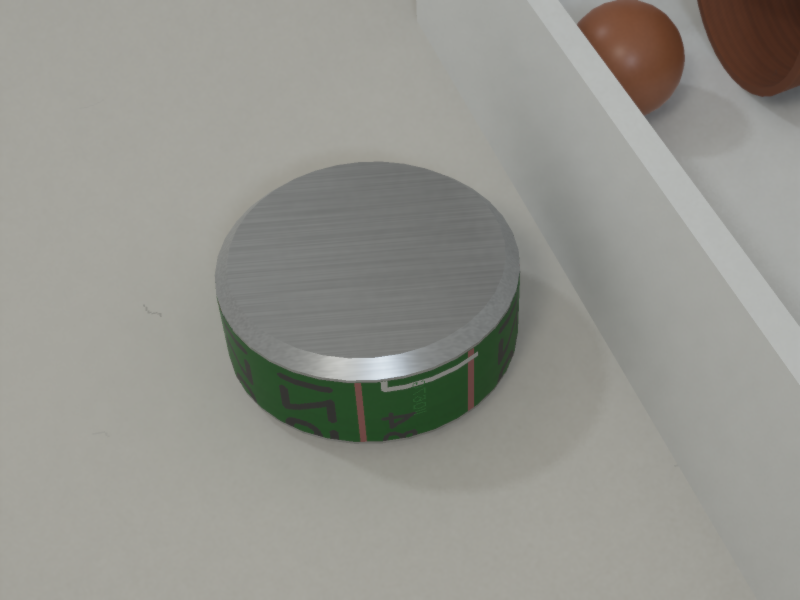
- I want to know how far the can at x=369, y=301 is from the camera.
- Approximately 337 mm
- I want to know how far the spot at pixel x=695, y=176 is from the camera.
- Approximately 414 mm
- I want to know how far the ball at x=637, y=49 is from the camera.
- Approximately 406 mm
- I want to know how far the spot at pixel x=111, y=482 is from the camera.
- Approximately 343 mm
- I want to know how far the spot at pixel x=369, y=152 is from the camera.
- Approximately 433 mm
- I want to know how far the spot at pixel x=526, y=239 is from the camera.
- Approximately 401 mm
